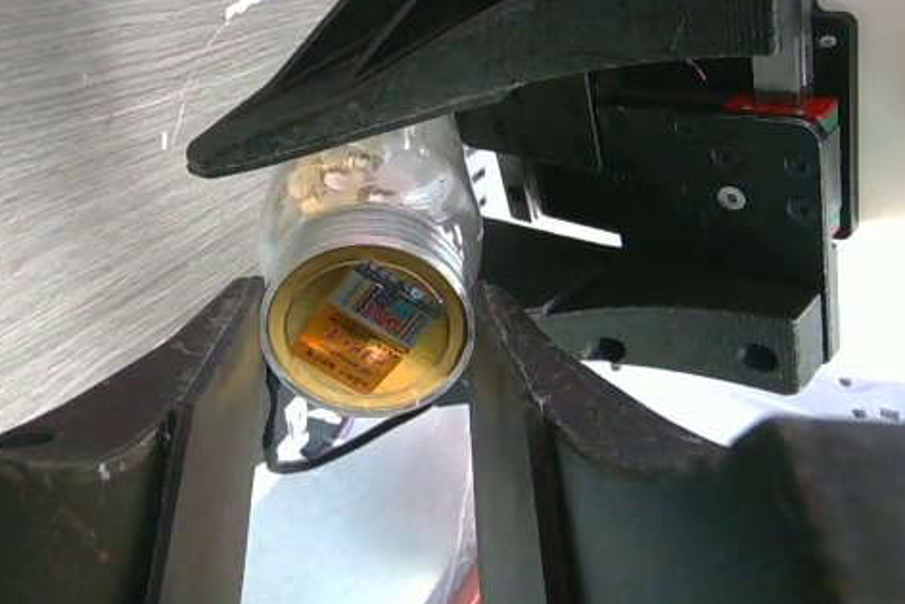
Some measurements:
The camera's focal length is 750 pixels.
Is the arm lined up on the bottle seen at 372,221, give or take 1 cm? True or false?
false
